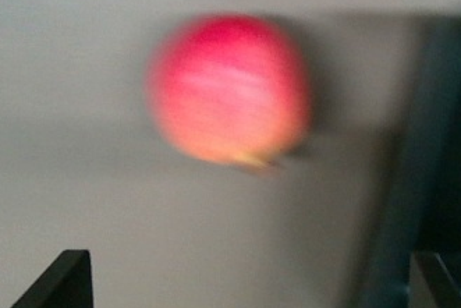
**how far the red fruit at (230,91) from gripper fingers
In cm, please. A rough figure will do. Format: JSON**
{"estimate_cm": 10}

